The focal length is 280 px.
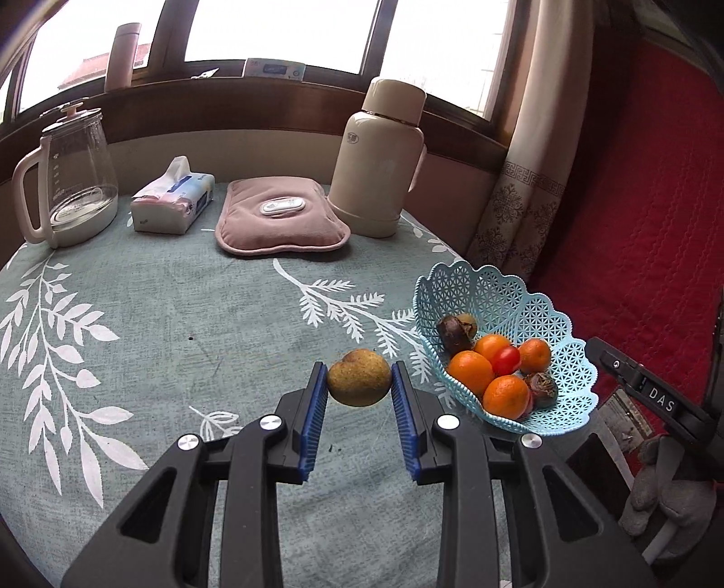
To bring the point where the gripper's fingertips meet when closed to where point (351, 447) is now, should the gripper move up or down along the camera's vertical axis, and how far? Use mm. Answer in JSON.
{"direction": "down", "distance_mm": 67}

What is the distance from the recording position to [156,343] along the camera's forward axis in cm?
18.9

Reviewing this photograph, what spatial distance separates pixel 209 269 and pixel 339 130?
468mm

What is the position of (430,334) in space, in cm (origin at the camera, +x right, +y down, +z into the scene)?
(6.7, 3.4, 25.8)

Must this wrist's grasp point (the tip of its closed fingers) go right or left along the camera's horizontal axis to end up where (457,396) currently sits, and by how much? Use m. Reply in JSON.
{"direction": "right", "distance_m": 0.070}

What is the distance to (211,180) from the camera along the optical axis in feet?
1.225

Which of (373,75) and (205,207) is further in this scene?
(373,75)

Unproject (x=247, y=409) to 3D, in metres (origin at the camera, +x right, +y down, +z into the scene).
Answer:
(-0.078, 0.078, 0.174)

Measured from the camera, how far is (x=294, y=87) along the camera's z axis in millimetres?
442

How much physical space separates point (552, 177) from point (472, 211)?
33.7 cm

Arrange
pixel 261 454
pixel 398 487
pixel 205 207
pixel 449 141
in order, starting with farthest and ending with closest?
pixel 449 141 → pixel 205 207 → pixel 398 487 → pixel 261 454

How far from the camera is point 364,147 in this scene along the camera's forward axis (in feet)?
1.148

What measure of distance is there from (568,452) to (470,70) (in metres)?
1.075

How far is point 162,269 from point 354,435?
258 millimetres

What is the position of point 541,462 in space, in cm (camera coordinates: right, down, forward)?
(4.9, 4.4, 5.3)

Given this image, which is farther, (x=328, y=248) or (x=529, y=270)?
(x=529, y=270)

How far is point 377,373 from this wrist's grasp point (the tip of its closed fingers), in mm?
20

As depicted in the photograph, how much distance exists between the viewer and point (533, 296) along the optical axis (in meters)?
0.299

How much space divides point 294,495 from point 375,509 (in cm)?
5.2

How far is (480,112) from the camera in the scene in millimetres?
794

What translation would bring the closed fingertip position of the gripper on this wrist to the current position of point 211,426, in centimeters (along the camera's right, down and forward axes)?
(-10.0, 5.2, 2.5)

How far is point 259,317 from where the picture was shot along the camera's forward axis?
0.805 ft

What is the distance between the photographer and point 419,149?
14.55 inches

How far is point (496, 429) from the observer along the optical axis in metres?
0.196

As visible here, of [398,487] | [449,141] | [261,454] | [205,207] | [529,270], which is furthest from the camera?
[529,270]

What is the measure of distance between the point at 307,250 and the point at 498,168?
85.3 cm

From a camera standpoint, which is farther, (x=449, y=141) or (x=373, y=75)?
(x=449, y=141)
